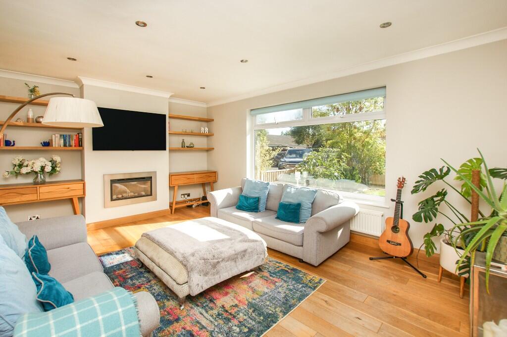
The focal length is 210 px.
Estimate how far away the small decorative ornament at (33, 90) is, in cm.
339.9
